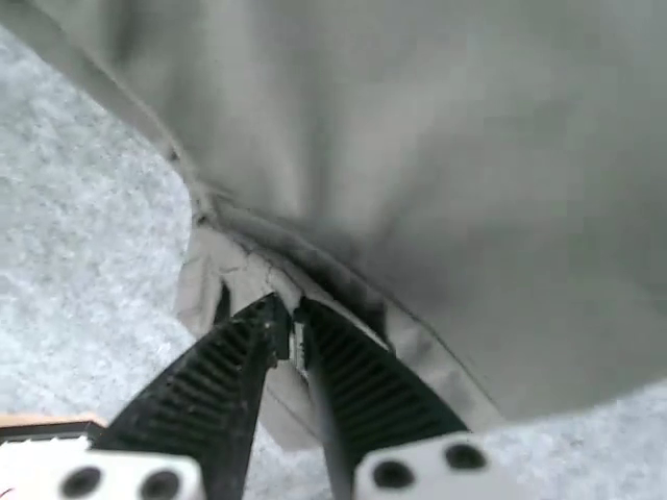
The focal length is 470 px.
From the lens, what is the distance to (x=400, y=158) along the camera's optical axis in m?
0.127

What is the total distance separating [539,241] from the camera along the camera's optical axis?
136 millimetres

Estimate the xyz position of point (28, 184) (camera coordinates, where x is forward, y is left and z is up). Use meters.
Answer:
(0.152, 0.095, 0.019)

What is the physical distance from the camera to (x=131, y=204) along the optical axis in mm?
152

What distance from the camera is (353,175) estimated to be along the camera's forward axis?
5.15 inches

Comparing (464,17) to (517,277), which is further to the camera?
(517,277)

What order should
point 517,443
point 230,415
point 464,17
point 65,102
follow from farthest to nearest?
point 517,443 → point 65,102 → point 464,17 → point 230,415

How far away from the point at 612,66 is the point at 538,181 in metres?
0.032

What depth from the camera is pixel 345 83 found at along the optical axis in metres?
0.121

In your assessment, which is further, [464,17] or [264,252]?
[264,252]

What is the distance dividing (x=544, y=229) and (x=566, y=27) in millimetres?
52

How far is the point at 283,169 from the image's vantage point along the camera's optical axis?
13.2 centimetres

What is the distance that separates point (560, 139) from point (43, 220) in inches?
6.33

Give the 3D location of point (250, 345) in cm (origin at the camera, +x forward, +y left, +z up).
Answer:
(10.8, 1.8, -2.3)

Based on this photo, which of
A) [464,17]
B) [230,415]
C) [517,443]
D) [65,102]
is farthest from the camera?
[517,443]

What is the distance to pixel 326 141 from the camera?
0.127 meters

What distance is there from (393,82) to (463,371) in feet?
0.322

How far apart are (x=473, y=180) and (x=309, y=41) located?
56 mm

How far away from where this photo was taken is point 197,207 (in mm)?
146

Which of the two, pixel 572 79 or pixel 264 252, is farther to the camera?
pixel 264 252

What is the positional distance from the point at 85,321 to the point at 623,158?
7.46 inches

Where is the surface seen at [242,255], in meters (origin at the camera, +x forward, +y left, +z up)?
(0.145, 0.026, -0.004)

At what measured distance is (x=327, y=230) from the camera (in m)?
0.141
